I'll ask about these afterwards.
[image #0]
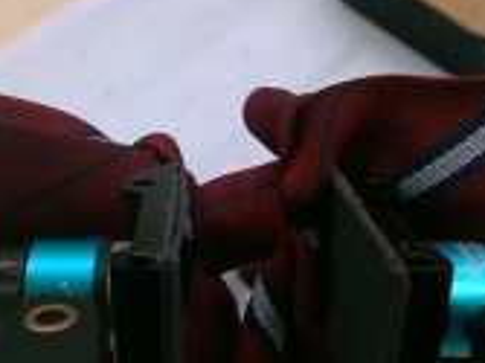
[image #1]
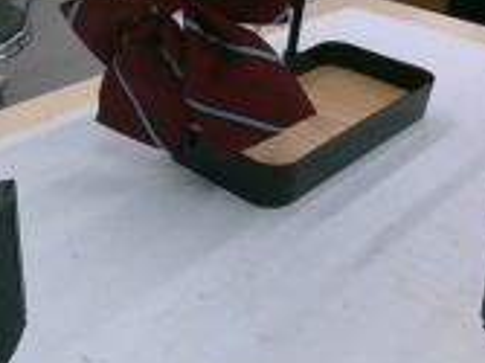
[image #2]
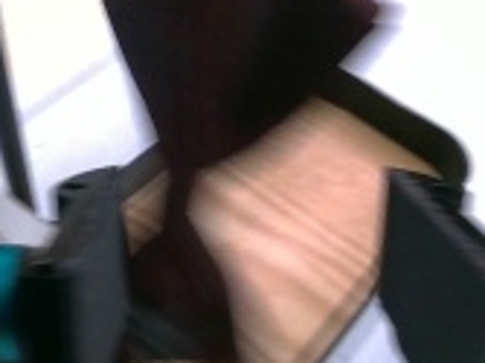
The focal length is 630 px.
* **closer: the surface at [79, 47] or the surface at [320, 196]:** The surface at [320, 196]
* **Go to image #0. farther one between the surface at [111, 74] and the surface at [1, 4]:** The surface at [1, 4]
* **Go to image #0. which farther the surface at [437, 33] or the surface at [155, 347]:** The surface at [437, 33]
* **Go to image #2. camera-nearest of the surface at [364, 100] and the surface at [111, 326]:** The surface at [111, 326]
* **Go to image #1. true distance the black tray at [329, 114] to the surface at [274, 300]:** 19 centimetres
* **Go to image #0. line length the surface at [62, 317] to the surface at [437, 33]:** 27 centimetres
